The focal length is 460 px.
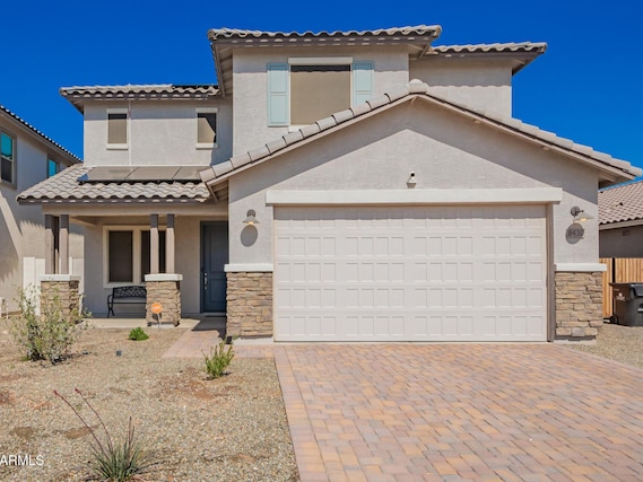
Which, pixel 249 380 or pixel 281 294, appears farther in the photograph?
pixel 281 294

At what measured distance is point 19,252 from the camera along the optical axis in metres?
16.3

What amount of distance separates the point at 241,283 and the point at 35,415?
431cm

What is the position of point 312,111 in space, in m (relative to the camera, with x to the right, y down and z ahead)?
(-0.24, -3.49, 12.36)

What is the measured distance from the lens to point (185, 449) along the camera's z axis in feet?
14.6

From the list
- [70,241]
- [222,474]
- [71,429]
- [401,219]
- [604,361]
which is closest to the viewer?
[222,474]

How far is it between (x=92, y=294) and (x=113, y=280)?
2.61ft

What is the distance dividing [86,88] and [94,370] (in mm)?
10378

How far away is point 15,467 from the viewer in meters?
4.12

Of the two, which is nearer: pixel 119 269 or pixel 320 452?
pixel 320 452

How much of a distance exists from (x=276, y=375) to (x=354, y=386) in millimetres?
1359

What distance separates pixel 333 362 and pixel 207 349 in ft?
9.09

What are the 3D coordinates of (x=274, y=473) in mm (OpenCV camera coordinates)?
(-412, 2018, 3994)

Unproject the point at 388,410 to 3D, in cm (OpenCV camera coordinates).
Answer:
(80, 202, 549)

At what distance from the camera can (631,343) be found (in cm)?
980

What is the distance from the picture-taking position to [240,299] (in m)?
9.19

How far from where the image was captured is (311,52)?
1235cm

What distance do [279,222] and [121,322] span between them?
6.70 meters

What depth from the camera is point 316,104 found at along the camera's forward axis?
12.4m

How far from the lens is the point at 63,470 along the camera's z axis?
4047mm

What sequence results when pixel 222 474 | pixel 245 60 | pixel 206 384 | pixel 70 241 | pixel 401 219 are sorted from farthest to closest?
1. pixel 70 241
2. pixel 245 60
3. pixel 401 219
4. pixel 206 384
5. pixel 222 474

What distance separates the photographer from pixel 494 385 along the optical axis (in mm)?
6510

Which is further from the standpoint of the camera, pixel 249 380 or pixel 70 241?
pixel 70 241
